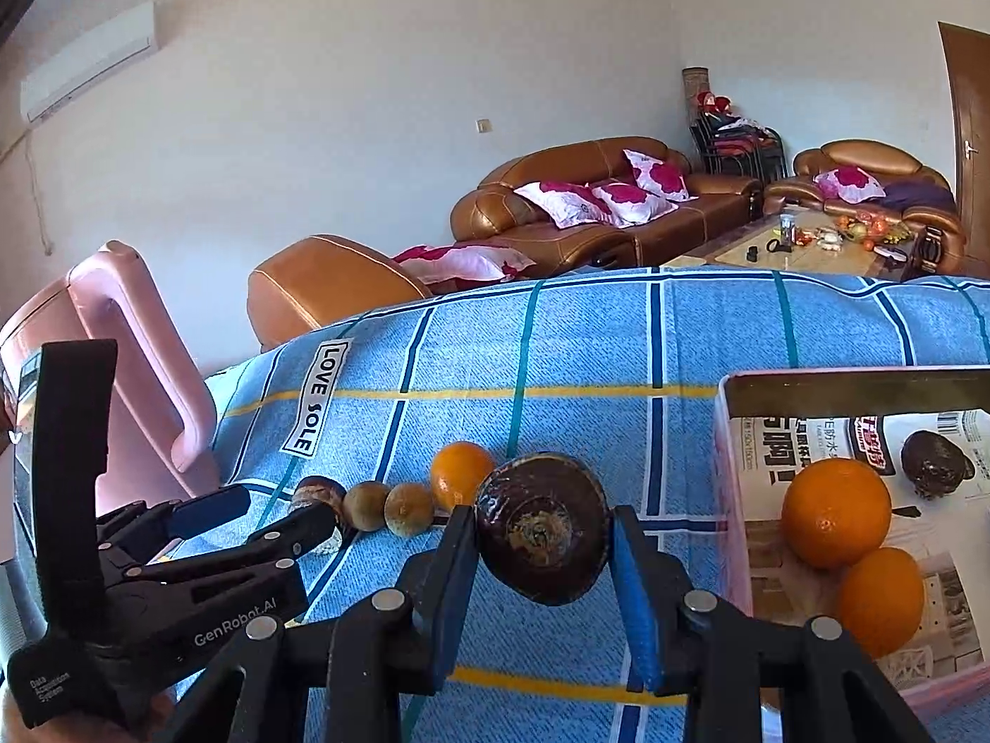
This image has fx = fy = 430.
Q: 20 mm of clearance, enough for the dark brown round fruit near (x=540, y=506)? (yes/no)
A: no
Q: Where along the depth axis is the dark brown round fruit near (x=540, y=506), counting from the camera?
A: 10.8 cm or so.
